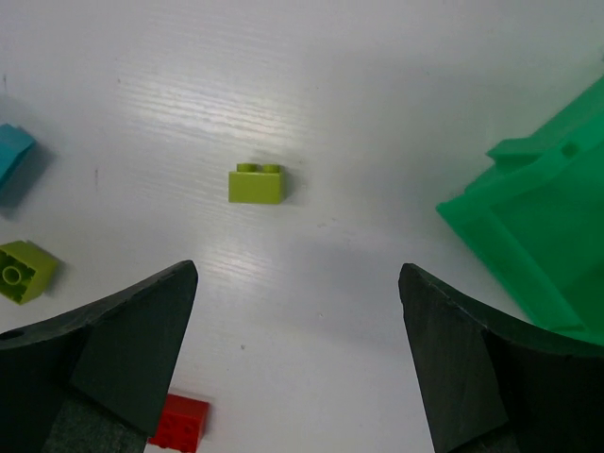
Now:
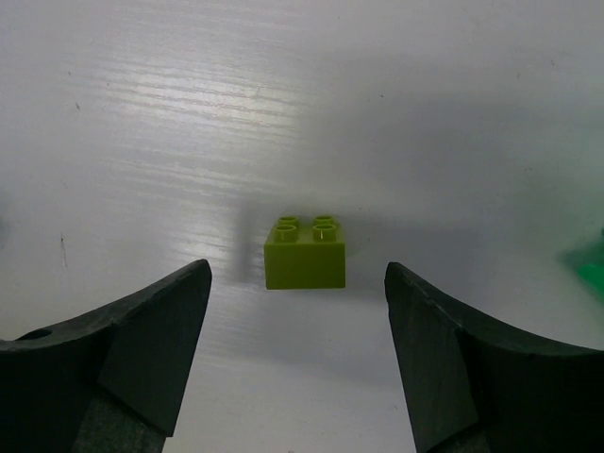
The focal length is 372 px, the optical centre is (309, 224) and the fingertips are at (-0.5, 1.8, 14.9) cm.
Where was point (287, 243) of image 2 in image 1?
[244, 172]
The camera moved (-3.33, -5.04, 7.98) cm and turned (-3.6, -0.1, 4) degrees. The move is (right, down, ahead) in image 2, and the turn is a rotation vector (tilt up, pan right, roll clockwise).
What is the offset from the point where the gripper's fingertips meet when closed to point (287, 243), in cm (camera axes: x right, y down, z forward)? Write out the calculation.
Match in image 1: (244, 172)
Lens distortion: small
Corrected for the turn = (244, 172) rotated by (3.6, 0.1, -4) degrees = (240, 153)
Shift in y = 153 − 243 = -90 px
Pixels from centre = 153 − 224 = -71 px
Depth = (focal length × move down − pixels from centre × move ahead) / shift = (372 × (-5.04) − (-71) × 7.98) / (-90) = (-1874.88 − (-566.58)) / (-90) = -1308.3 / (-90) = 14.5 cm
Right of the camera = (x − centre x) × depth / focal length = (287 − 309) × 14.5 / 372 = -0.9 cm
Down from the camera = (y − centre y) × depth / focal length = (243 − 224) × 14.5 / 372 = 0.7 cm
From the fingertips = (right, down, depth) − fingertips = (-0.9, 0.7, 14.5) − (-0.5, 1.8, 14.9) = (-0.4, -1.1, -0.4) cm
Between the fingers? maybe
